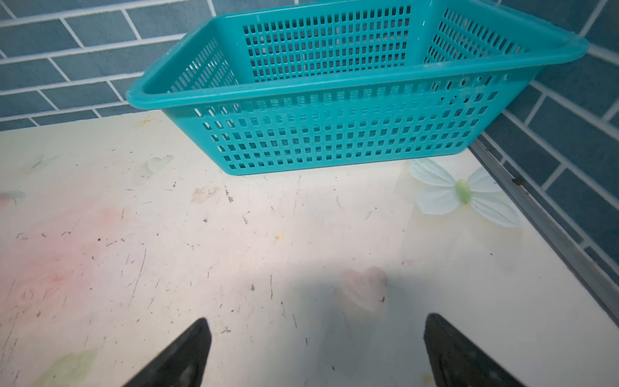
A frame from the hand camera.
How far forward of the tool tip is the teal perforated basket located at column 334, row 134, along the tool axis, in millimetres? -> 149 millimetres ahead.
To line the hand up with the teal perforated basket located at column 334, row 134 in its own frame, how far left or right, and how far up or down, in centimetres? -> It's 2.0 centimetres right and 4.7 centimetres up.
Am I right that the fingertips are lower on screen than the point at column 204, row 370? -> No.
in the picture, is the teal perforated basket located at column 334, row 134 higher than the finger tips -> Yes.
